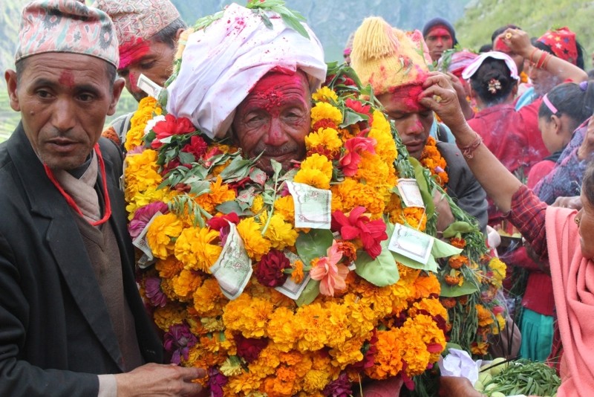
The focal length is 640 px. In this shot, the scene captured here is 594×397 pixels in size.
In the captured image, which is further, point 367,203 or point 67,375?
point 367,203

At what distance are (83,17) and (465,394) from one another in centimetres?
250

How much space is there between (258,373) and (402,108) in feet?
6.22

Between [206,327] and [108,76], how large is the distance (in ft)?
4.16

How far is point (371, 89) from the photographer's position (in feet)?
12.4

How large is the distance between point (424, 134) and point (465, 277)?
996 mm

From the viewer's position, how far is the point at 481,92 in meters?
6.27

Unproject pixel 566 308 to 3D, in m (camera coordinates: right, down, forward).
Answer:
(1.35, 0.55, 3.18)

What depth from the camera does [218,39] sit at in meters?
3.27

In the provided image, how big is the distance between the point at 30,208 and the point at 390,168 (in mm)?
1841

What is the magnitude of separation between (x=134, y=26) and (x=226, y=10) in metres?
1.05

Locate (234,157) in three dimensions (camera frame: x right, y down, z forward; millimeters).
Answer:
(-329, -212, 3338)

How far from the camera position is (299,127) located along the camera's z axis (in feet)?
11.0

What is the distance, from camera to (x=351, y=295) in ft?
10.1

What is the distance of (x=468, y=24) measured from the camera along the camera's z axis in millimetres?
19156

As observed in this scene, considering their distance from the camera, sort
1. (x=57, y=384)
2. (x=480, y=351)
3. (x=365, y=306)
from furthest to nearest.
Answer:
(x=480, y=351)
(x=365, y=306)
(x=57, y=384)

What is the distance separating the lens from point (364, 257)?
316cm

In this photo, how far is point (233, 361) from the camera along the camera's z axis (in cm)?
310

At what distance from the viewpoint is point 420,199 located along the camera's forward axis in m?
3.46

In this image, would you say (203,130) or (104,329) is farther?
(203,130)

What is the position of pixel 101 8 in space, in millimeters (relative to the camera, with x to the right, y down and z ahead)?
(-1308, -1269, 4258)

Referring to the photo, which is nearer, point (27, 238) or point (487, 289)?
point (27, 238)

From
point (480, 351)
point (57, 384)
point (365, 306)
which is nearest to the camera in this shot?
point (57, 384)
